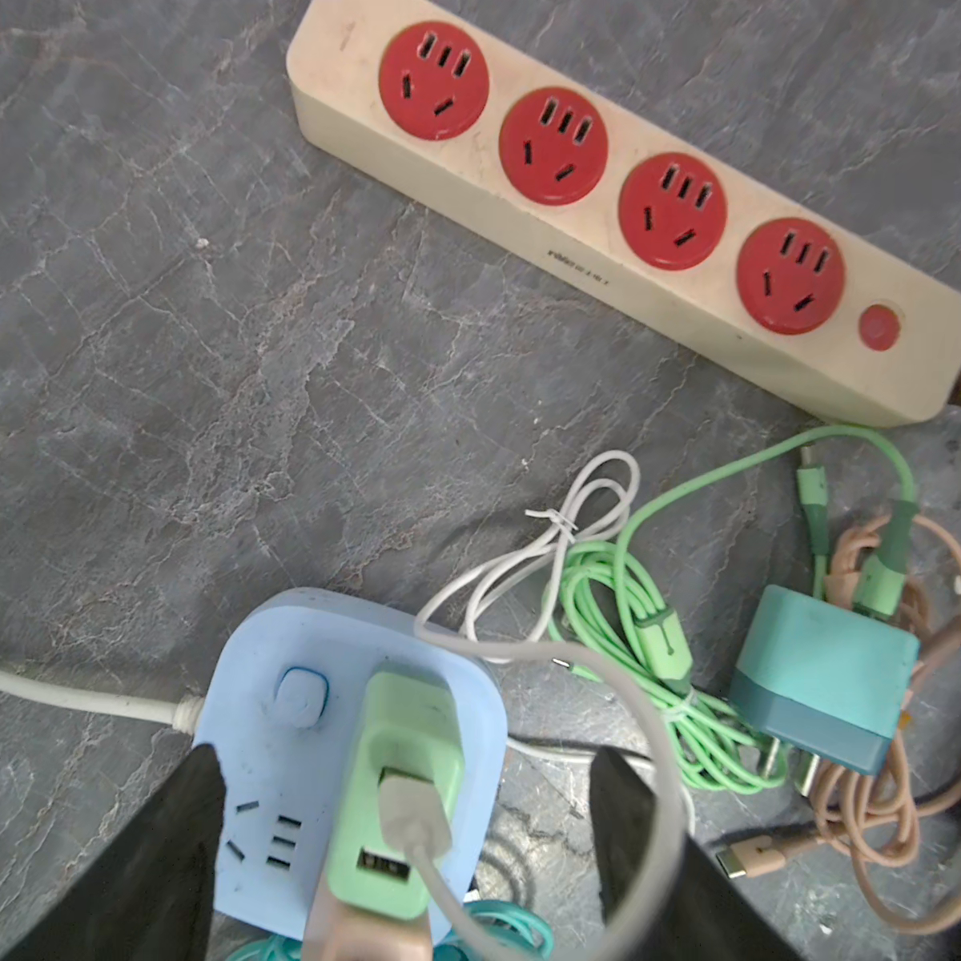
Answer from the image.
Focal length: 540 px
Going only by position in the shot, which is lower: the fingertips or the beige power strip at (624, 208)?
The fingertips

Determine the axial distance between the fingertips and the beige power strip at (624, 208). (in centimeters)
13.3 centimeters

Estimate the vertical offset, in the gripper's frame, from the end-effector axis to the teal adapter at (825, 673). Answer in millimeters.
Down by 41 millimeters

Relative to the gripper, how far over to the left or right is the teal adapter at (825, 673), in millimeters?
Right by 132 millimeters

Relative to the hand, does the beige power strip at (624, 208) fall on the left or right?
Right

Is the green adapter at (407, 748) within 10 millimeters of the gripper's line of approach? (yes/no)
No

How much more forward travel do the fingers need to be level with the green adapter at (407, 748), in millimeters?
22 millimeters

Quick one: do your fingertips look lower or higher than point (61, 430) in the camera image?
Lower

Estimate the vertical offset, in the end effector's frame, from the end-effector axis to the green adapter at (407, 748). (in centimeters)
Down by 2.2 centimeters

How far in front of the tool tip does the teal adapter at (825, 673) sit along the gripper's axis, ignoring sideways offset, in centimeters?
6.3 centimeters

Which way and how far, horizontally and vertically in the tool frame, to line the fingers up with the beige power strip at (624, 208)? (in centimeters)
Right by 7.2 centimeters; up by 8.1 centimeters

